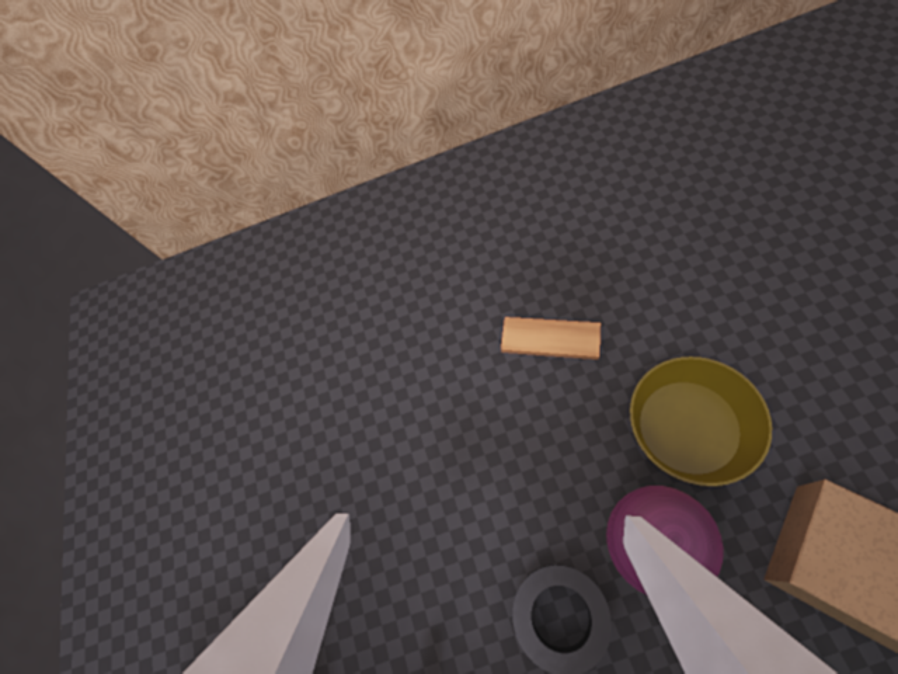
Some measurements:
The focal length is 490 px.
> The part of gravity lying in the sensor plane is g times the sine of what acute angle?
approx. 26°
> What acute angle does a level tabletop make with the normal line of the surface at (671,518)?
approx. 69°
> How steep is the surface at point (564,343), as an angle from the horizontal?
approx. 0°
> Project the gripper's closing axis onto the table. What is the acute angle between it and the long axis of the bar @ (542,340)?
approx. 8°
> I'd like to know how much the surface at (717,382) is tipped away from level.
approx. 67°
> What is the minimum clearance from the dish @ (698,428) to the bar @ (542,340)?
approx. 3.5 centimeters
